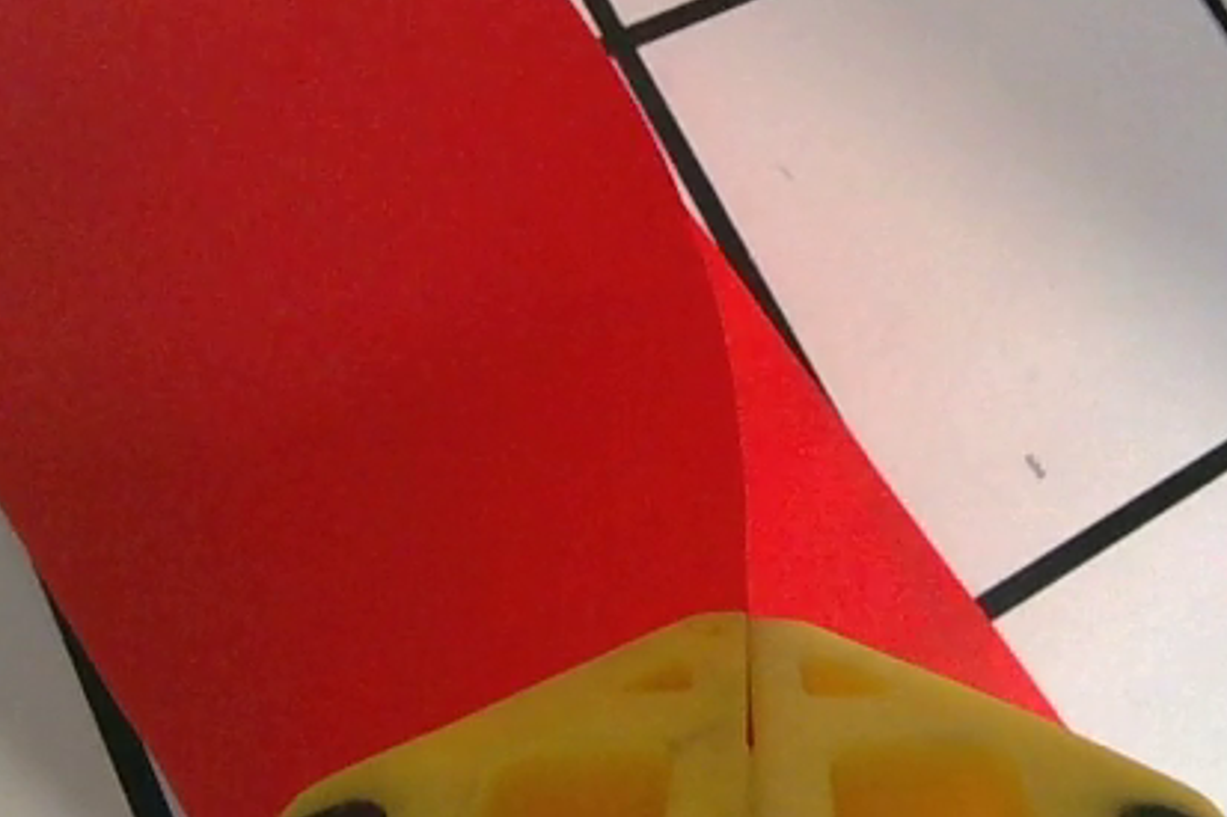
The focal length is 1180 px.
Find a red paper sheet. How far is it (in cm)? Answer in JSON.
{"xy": [245, 188], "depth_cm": 16.5}
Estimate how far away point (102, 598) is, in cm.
14.7
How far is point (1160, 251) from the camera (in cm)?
18.9
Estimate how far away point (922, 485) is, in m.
0.17
